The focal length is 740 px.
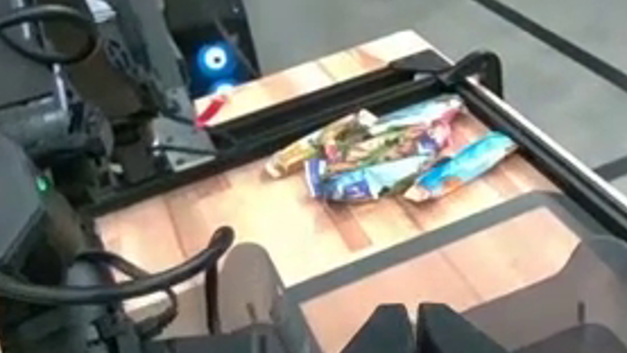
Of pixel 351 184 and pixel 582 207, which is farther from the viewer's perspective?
pixel 351 184

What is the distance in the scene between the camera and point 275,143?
831 mm

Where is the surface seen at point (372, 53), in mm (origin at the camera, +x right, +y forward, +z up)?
(79, 983, 161)

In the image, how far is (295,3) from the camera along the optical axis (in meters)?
3.475

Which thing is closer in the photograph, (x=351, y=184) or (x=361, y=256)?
(x=361, y=256)

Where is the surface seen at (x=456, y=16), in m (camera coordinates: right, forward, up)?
(0.587, 3.037, 0.650)

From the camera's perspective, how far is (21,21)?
1.192 ft

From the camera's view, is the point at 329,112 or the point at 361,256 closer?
the point at 361,256

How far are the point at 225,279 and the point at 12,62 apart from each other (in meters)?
0.276

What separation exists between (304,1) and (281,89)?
263.3 centimetres

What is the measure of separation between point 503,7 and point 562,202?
2.512 metres

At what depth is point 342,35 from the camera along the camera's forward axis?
3094 millimetres

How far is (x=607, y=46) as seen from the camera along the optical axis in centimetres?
260.9

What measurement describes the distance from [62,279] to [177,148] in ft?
1.694

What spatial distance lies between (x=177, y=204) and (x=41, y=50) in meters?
0.431

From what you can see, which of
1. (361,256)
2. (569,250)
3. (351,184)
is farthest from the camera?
(351,184)

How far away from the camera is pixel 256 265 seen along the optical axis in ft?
1.896

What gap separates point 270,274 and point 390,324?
483 millimetres

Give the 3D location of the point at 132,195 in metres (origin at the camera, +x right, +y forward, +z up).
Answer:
(-0.192, 0.805, -0.021)

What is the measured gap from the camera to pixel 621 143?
212.7 cm

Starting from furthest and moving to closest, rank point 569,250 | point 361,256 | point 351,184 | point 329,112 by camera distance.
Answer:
point 329,112 → point 351,184 → point 361,256 → point 569,250

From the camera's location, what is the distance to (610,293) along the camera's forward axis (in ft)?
1.708

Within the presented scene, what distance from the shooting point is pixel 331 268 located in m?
0.661
